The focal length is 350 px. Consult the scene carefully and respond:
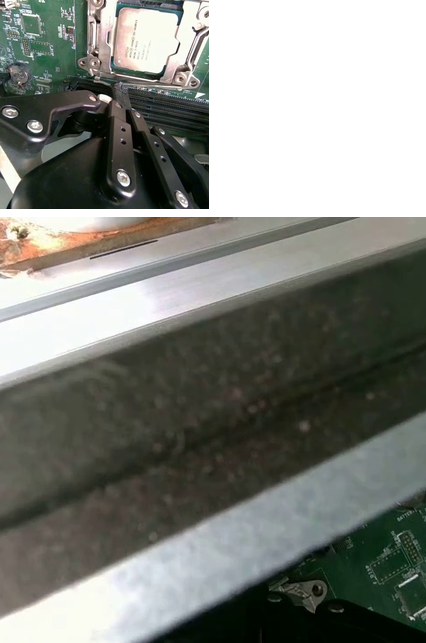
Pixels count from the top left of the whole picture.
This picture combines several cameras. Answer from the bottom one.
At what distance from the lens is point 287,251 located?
236 mm

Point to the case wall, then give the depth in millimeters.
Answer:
(205, 438), 24 millimeters

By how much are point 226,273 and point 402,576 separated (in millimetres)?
203

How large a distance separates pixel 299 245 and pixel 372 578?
21.3 cm

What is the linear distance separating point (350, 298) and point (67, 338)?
0.672 feet

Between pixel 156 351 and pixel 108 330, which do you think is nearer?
pixel 156 351

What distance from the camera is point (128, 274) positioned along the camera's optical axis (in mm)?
219

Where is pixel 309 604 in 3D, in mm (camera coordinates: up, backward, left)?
(-81, -160, -45)

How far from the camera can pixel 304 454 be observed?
0.083 feet

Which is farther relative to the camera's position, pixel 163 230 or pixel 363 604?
pixel 163 230

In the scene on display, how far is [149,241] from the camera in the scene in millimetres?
225

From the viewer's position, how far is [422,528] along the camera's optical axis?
181 millimetres

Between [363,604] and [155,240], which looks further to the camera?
[155,240]

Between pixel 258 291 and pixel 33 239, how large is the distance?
13.7cm

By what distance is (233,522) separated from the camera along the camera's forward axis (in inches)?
0.93

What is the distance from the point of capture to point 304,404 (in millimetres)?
26

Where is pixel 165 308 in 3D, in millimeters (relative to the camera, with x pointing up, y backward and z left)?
(74, -215, 29)

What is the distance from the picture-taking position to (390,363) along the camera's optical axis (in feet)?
0.091
